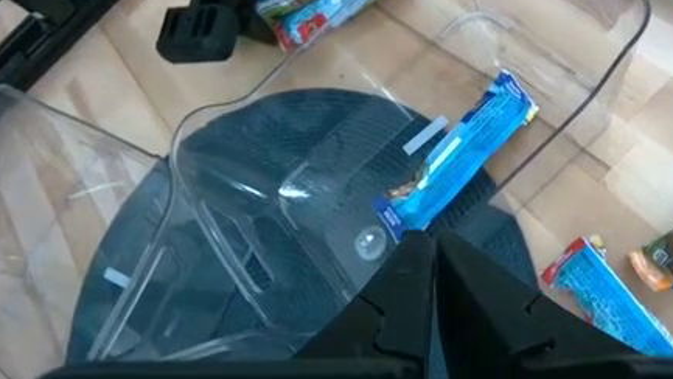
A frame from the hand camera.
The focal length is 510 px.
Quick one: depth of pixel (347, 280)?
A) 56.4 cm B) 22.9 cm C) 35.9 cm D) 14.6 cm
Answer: C)
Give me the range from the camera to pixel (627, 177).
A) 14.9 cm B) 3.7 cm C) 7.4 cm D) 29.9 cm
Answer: D)
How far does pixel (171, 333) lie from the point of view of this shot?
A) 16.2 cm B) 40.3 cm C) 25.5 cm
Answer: B)
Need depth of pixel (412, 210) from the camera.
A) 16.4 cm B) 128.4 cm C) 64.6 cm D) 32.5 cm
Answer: D)
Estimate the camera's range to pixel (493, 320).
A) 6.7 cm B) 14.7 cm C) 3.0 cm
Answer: A)
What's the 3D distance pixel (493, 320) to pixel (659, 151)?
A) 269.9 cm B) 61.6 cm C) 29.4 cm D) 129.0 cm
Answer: C)
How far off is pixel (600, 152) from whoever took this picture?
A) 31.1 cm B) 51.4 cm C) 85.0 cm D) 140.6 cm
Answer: A)
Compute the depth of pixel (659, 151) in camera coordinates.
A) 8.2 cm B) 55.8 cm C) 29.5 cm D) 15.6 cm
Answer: C)
